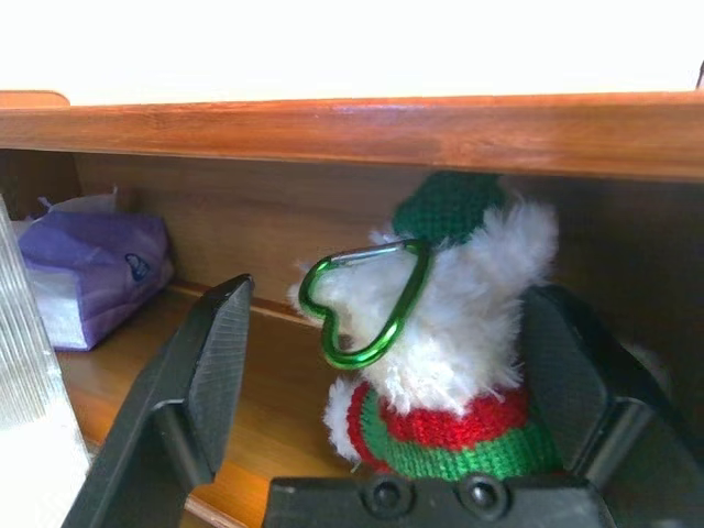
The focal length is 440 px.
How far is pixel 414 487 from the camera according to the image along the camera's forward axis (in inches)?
2.48

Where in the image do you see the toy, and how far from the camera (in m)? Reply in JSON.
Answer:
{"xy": [462, 286], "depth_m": 0.110}

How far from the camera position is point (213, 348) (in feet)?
0.271

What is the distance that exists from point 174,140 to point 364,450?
0.111 metres

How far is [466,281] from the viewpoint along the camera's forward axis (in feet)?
0.361

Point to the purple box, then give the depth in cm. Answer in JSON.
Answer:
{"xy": [94, 276], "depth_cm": 33.1}

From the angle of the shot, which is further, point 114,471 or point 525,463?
point 525,463

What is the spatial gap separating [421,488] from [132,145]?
10.1 cm

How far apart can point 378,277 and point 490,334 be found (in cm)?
3.2

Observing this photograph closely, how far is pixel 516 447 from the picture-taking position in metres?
0.111

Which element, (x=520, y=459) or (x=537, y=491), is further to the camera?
(x=520, y=459)

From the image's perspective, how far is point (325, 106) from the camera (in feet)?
0.264

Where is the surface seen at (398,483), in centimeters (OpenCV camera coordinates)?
(0.8, 3.2, 6.3)

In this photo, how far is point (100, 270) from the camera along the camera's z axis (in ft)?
1.107

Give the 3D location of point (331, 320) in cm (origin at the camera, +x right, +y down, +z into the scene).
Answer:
(-0.4, 1.6, 12.3)

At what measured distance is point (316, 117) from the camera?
8.2 cm

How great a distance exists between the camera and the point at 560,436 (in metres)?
0.083

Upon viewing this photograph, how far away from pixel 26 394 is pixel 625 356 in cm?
20.6

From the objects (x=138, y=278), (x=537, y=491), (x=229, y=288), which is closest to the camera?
(x=537, y=491)
